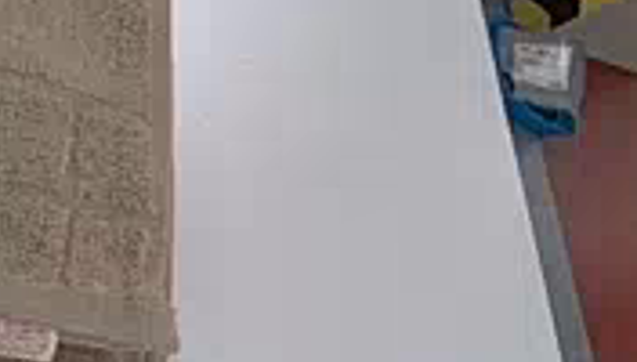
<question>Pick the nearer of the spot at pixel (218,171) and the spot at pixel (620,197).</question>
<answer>The spot at pixel (218,171)</answer>
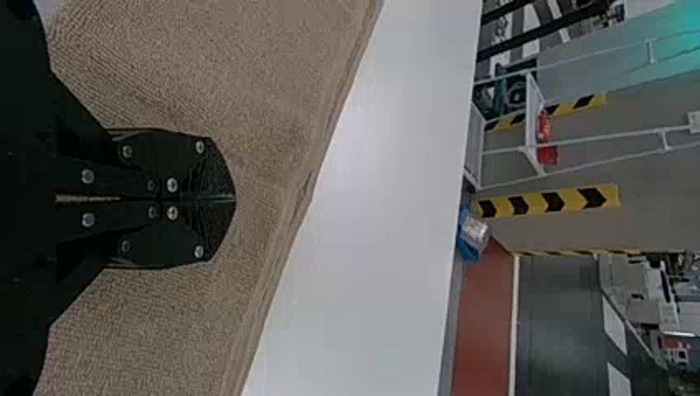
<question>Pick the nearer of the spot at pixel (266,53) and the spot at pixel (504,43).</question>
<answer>The spot at pixel (266,53)</answer>
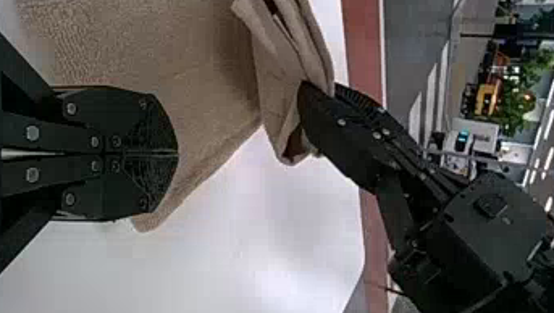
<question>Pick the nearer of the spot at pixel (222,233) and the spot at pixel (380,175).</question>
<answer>The spot at pixel (380,175)</answer>
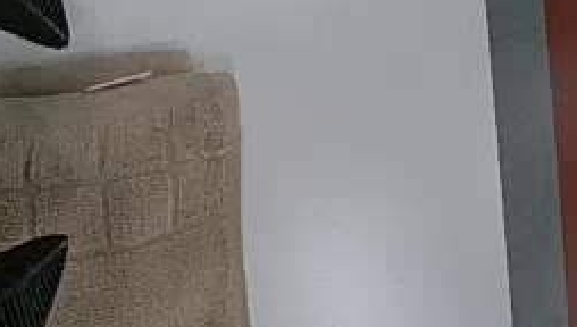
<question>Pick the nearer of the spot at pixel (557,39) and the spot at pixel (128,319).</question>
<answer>The spot at pixel (128,319)</answer>
